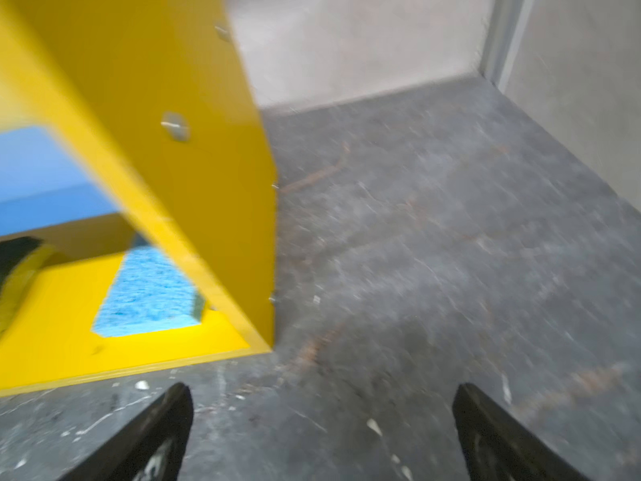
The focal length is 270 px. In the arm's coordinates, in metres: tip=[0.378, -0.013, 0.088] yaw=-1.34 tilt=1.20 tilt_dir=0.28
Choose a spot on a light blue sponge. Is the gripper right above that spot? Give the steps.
Light blue sponge: pixel (152, 301)
Where the gripper would land: (347, 435)
Error right in the picture ≈ -0.140 m
Error up in the picture ≈ 0.075 m
Picture right, in the arm's axes = (cos(yaw), sin(yaw)) = (cos(-1.34), sin(-1.34)) = (0.229, -0.973)
Picture up, in the arm's axes = (-sin(yaw), cos(yaw)) = (0.973, 0.229)
Move = error right · picture right + error up · picture up = -0.140 · (0.229, -0.973) + 0.075 · (0.973, 0.229) = (0.041, 0.153) m
Goal = tip + move = (0.378, -0.013) + (0.041, 0.153) = (0.419, 0.140) m
Length of the move = √(0.041² + 0.153²) = 0.158 m
Lined up (within 0.02 m)? 0.158 ≥ 0.02, so no
